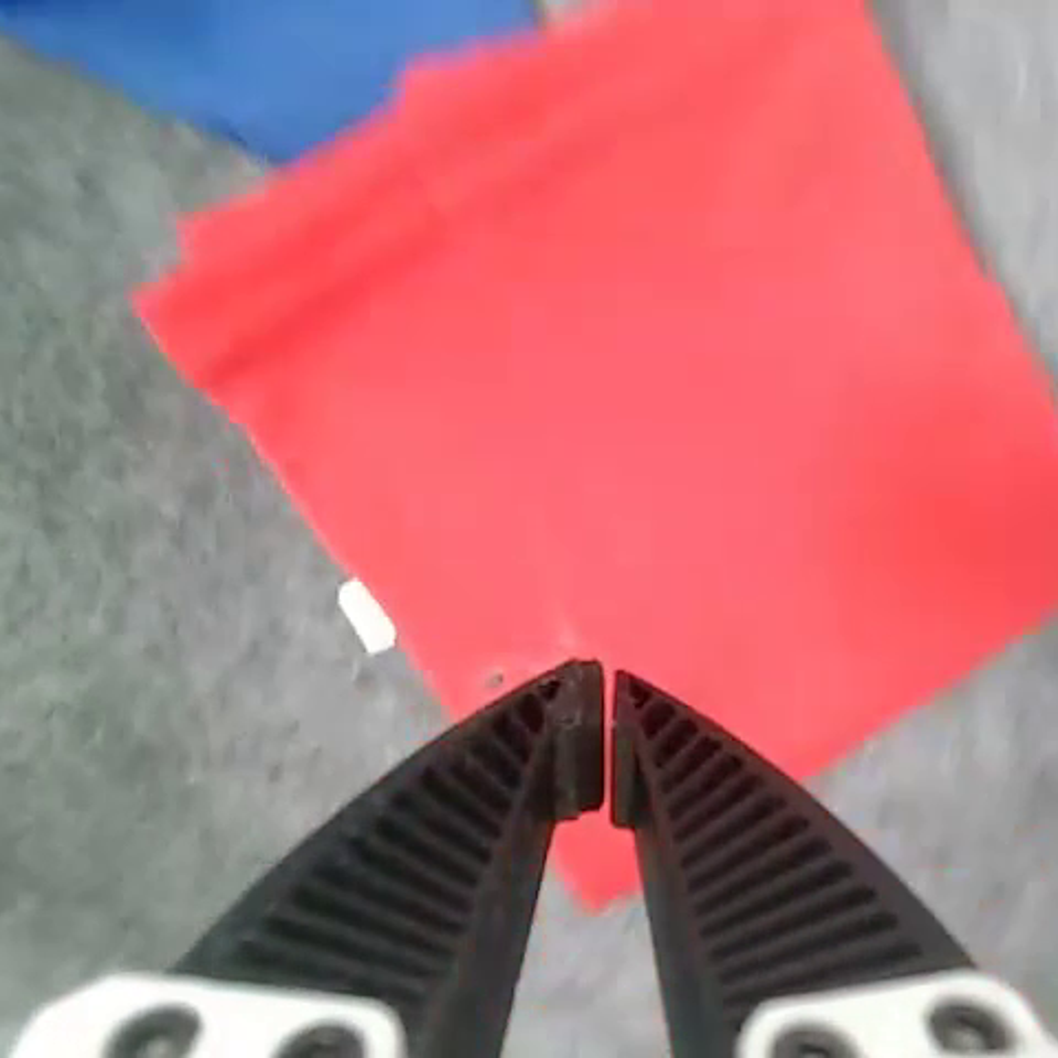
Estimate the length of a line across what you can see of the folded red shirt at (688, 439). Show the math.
Actual size ~ 18.0 cm
Opposite edges: (434, 60), (882, 726)
Size in pixels = sqrt((882 - 434)**2 + (726 - 60)**2) = 803 px
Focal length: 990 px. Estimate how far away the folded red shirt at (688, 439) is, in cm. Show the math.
Distance = focal length * actual size / size in pixels = 990 * 18.0 / 803 = 22.2 cm
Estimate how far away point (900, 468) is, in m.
0.23
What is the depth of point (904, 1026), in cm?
7.2
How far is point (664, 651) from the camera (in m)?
0.24
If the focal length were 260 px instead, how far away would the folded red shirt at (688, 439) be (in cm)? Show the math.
Distance = focal length * actual size / size in pixels = 260 * 18.0 / 803 = 5.8 cm
